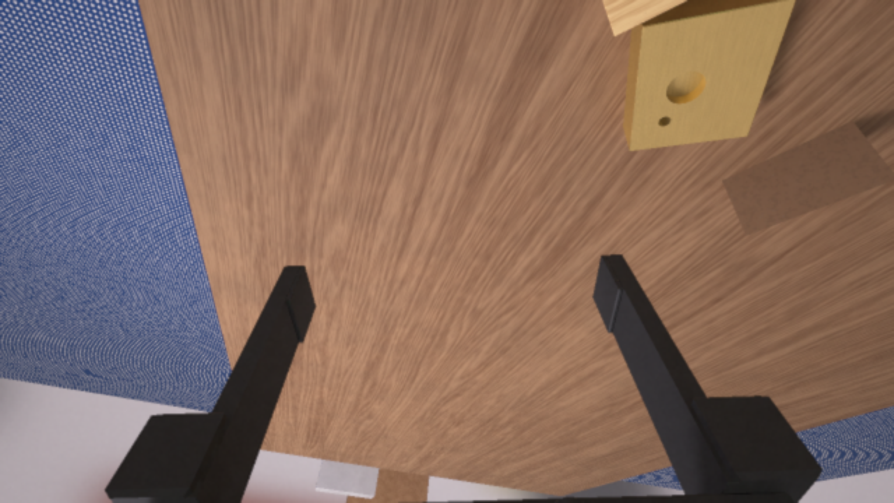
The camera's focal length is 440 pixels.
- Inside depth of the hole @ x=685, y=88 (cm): 0.7
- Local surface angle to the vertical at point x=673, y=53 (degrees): 90
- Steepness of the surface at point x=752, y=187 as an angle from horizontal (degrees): 90
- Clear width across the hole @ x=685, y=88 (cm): 1.9
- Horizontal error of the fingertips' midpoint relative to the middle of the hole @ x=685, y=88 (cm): 11.5
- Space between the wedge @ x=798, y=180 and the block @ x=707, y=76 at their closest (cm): 5.3
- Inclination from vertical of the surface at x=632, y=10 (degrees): 90
